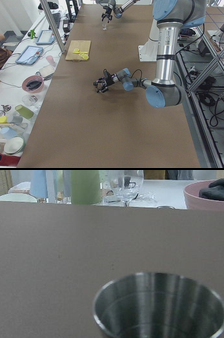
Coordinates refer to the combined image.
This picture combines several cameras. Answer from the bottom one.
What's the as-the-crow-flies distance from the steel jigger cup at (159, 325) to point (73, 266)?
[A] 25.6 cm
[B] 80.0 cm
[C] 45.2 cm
[A] 25.6 cm
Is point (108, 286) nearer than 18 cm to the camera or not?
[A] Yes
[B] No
[A] Yes
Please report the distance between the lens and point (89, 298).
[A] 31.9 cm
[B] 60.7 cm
[A] 31.9 cm
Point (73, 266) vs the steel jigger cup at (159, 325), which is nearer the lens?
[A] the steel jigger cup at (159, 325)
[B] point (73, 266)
[A] the steel jigger cup at (159, 325)
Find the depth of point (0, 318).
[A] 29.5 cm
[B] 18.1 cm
[A] 29.5 cm
